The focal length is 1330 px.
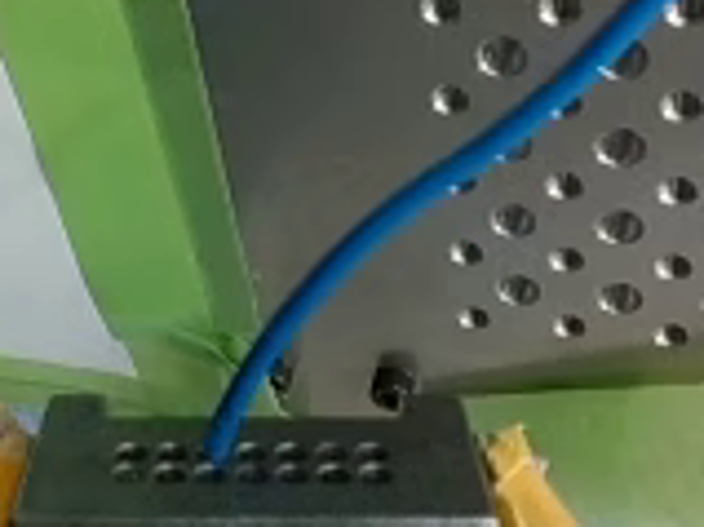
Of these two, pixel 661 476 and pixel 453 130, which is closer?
pixel 453 130

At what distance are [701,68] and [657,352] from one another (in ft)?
0.248

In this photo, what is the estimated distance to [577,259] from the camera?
10.97 inches

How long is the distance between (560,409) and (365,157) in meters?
0.081

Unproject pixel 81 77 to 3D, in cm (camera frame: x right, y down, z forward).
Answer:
(-5.6, -3.8, 27.2)

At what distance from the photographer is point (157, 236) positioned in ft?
0.993

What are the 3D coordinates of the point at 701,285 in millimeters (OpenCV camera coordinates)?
(69, 5, 274)

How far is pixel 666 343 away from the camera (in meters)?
0.289

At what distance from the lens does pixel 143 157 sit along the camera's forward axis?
11.19 inches

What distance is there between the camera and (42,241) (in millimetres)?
317

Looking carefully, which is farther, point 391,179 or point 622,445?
point 622,445

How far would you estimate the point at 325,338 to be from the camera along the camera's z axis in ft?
1.032

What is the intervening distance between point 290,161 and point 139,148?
34mm

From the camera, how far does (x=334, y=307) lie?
0.306m

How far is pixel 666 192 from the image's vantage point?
0.260 meters

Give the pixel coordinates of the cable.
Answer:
(524,108)

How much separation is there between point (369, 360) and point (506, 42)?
0.100 m
